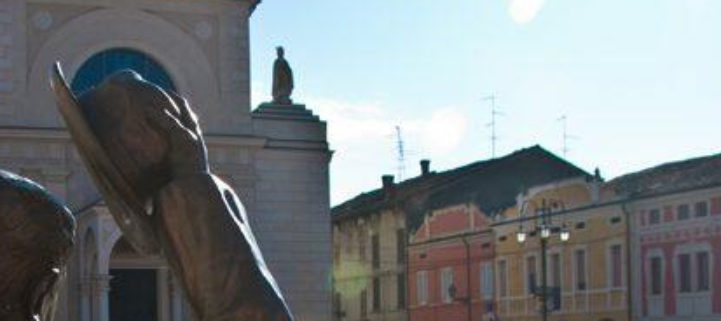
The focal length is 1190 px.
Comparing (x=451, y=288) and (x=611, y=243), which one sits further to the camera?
(x=451, y=288)

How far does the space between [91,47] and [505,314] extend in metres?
20.1

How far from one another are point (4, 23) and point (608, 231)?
2105cm

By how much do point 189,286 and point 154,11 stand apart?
107 feet

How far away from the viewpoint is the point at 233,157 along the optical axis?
33.0 meters

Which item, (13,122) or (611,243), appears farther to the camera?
(611,243)

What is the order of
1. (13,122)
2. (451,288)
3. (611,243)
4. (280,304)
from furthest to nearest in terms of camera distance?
(451,288), (611,243), (13,122), (280,304)

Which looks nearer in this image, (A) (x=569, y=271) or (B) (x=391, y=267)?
(A) (x=569, y=271)

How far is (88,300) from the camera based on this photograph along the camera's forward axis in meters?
29.5

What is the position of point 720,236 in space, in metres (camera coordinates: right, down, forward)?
(10.92, 2.34, 37.13)

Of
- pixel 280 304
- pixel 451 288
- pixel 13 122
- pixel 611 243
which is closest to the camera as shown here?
pixel 280 304

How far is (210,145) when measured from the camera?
31.6 m

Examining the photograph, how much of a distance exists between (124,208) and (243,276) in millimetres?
213

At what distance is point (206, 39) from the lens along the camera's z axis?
33.9 metres

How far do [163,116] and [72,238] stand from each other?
0.23 m

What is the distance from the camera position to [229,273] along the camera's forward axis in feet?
4.52

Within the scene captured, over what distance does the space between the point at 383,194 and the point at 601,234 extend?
17.6 metres

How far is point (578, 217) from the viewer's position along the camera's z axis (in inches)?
1657

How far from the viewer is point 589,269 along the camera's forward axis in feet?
137

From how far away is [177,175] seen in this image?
4.84 feet

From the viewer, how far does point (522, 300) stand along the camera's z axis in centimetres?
4384

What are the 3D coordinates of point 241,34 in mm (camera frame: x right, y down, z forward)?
(-3449, -3662, 34388)

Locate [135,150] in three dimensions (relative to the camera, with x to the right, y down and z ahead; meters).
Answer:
(-0.28, -0.01, 1.47)
